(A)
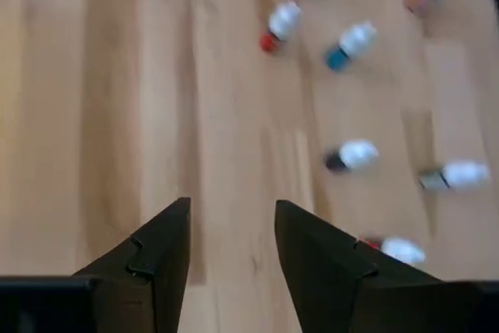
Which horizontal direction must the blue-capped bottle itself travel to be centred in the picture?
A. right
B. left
B. left
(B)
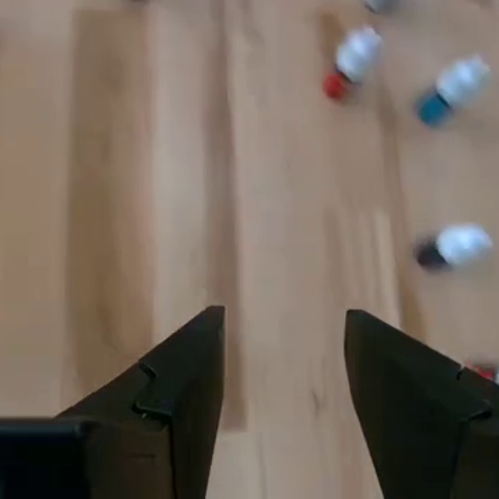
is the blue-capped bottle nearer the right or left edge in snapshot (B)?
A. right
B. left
A. right
